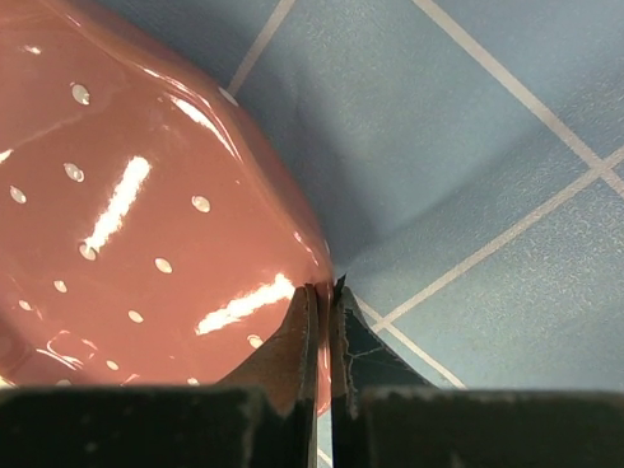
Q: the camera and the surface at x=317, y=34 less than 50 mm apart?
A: no
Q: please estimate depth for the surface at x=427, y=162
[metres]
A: approx. 0.129 m
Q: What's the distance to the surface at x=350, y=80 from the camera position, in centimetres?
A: approx. 12.4 cm
